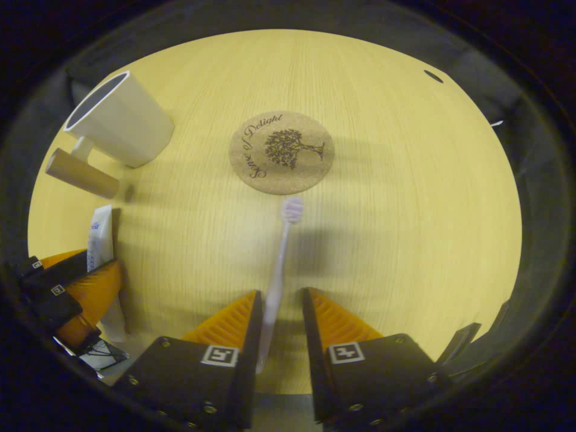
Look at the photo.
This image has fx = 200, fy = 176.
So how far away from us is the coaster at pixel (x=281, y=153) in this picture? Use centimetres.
17.7 cm
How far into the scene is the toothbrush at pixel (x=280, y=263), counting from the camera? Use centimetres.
15.6 cm
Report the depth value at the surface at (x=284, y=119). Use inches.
7.4 in
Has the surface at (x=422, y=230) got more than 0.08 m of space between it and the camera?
yes
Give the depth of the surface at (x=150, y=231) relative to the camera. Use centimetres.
16.5 cm
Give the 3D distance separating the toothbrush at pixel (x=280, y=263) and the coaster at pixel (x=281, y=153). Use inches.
4.4 in
